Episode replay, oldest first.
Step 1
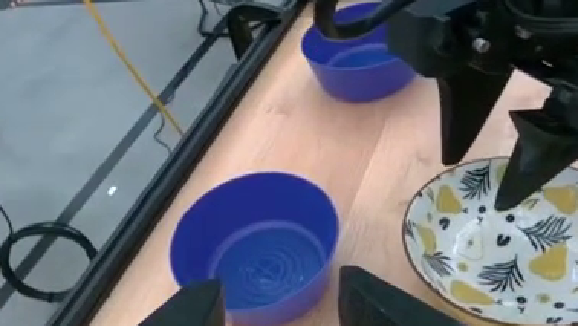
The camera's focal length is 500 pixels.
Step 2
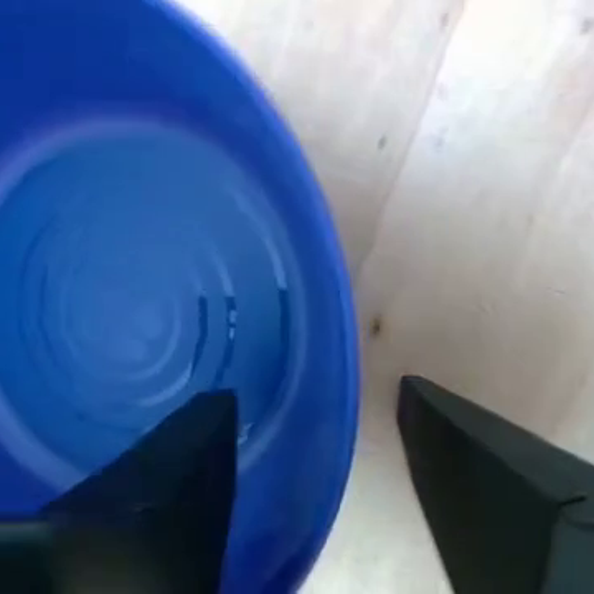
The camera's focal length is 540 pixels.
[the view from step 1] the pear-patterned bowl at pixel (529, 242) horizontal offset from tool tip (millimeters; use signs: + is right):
181
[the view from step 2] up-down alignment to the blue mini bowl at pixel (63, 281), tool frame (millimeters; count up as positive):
16
